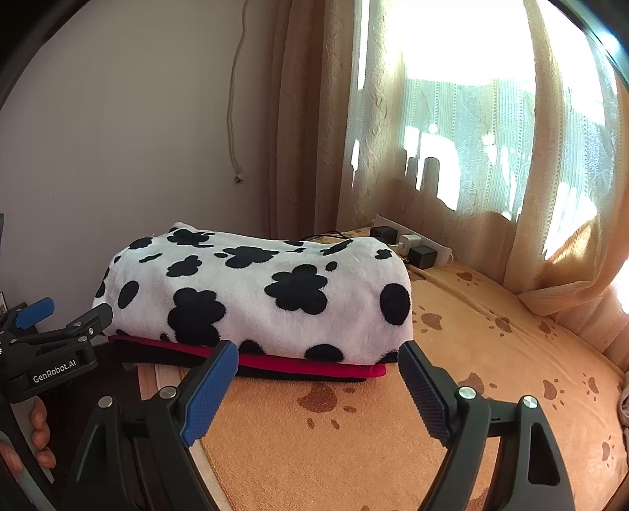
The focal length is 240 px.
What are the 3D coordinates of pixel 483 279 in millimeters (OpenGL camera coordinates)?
(390, -4, -474)

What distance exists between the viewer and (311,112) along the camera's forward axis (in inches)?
29.88

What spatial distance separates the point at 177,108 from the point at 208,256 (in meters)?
0.894

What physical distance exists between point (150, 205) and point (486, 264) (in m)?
1.219

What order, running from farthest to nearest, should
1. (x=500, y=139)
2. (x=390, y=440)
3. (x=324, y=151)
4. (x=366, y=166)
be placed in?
1. (x=324, y=151)
2. (x=366, y=166)
3. (x=500, y=139)
4. (x=390, y=440)

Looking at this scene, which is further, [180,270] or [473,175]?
[473,175]

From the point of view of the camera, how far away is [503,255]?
1.441ft

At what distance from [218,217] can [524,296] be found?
1161mm

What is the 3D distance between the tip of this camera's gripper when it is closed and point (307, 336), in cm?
9.6

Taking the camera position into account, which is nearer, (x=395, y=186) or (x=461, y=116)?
(x=461, y=116)

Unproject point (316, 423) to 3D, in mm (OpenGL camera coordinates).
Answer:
(-2, -142, -205)

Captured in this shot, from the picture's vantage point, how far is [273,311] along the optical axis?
0.752 ft

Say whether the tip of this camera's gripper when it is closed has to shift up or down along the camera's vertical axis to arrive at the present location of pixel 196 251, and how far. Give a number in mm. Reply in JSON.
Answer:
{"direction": "up", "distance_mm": 74}

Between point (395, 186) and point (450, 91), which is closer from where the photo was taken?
point (450, 91)

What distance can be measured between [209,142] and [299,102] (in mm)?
417

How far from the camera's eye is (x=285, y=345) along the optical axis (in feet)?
0.719

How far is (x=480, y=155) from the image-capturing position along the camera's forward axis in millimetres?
399

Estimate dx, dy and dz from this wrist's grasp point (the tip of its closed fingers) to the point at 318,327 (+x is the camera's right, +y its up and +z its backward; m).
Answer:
(-0.001, -0.011, -0.098)

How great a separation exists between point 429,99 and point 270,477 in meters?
0.769

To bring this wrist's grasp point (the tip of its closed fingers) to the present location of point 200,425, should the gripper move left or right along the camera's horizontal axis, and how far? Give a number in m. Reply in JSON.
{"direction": "left", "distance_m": 0.043}

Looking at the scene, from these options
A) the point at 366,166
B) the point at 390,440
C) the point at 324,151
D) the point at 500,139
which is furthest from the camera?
the point at 324,151

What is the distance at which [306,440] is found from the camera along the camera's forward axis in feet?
0.615

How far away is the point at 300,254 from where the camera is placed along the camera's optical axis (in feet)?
1.075

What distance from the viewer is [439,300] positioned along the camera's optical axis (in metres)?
0.399

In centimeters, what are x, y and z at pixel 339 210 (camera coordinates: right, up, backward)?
(7.1, 22.3, -78.8)

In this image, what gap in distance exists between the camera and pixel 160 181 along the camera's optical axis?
2.650ft

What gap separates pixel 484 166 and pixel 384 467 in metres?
0.578
